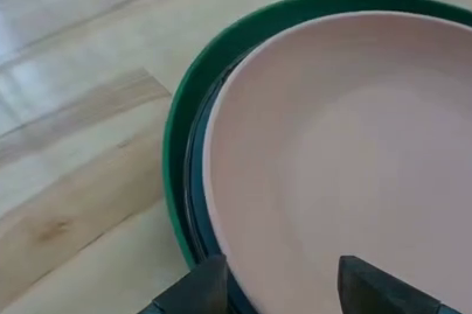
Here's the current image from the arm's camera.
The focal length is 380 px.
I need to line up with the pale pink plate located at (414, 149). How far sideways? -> In the left-right direction, the pale pink plate located at (414, 149) is displaced from the claw by 7.5 cm right.
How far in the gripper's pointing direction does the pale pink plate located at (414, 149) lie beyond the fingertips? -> To be level with the pale pink plate located at (414, 149), the gripper must still advance 9.8 cm.
